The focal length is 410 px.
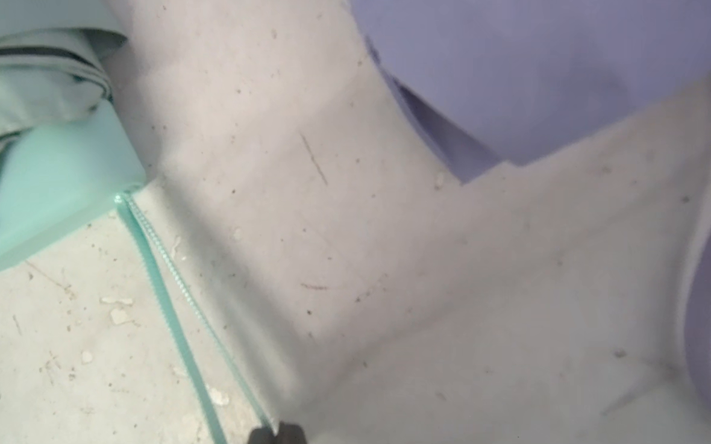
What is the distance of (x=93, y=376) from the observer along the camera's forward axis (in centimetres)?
11.4

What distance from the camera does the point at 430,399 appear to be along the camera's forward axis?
10.4cm

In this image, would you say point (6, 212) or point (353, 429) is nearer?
point (6, 212)

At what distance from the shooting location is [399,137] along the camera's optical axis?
0.10m

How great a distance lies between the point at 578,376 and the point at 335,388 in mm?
54

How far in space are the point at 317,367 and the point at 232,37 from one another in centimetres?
8.4

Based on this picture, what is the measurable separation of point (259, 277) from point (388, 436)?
0.162 feet

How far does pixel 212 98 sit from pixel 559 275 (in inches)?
3.61

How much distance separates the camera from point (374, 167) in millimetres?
101

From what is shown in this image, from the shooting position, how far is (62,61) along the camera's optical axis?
8.3 cm

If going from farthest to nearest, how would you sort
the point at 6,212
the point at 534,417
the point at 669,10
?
1. the point at 534,417
2. the point at 6,212
3. the point at 669,10

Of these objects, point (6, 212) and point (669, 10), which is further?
point (6, 212)

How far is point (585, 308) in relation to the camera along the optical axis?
9.9 cm

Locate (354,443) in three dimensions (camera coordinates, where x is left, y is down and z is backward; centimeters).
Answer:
(0.1, 5.3, -10.7)

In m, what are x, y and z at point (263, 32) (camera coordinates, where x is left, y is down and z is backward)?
(0.024, -0.045, -0.101)

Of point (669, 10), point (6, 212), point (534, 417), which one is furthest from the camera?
point (534, 417)

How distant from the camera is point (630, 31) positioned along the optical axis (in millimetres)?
60

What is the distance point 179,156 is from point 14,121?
0.04 metres

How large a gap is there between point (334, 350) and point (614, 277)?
6.2 centimetres

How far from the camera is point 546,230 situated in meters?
0.10

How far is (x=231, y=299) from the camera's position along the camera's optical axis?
10.7cm

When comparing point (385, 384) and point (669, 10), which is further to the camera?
point (385, 384)

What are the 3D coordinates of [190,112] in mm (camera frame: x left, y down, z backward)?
(46, -28, -105)
